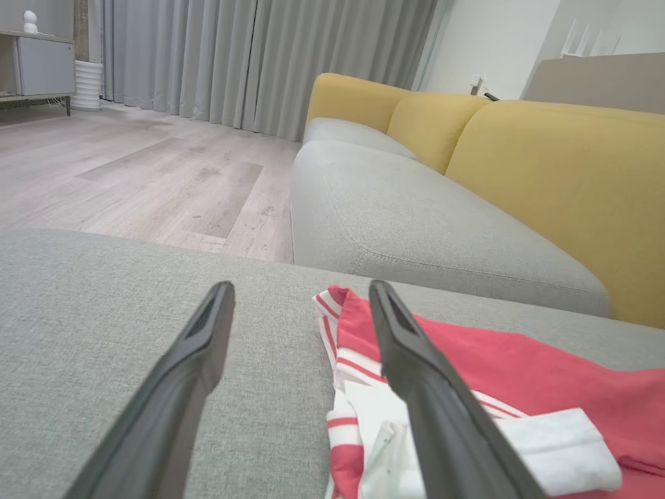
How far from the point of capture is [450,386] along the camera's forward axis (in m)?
0.07

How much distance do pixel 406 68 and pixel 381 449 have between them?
3704mm

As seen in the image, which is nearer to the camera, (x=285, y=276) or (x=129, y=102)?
(x=285, y=276)

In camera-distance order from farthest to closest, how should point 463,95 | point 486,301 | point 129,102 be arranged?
point 129,102
point 463,95
point 486,301

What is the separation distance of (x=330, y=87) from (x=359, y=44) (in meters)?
0.92

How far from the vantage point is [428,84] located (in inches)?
116.39

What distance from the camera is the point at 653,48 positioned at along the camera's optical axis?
1.36 m

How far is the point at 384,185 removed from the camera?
2.738 feet

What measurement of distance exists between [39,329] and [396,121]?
2.56 m

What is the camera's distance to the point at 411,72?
10.967 ft

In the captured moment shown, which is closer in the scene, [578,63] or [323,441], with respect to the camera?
[323,441]

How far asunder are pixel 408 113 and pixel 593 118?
4.726 ft

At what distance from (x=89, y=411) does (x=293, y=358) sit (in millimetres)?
120

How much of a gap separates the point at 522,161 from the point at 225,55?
295.6 centimetres

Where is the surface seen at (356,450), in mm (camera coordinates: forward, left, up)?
(156, -11, -95)

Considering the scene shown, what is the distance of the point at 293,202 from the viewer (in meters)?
1.15

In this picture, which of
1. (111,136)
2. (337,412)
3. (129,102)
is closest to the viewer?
(337,412)

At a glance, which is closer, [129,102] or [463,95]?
[463,95]

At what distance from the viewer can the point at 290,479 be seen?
0.501ft

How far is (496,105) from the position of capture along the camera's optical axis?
139.9 cm

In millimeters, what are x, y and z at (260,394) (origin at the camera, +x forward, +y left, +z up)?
(191, 42, -85)

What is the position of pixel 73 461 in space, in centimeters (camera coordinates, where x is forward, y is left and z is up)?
(13.3, 11.5, -9.5)

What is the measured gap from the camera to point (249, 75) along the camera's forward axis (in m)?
3.19
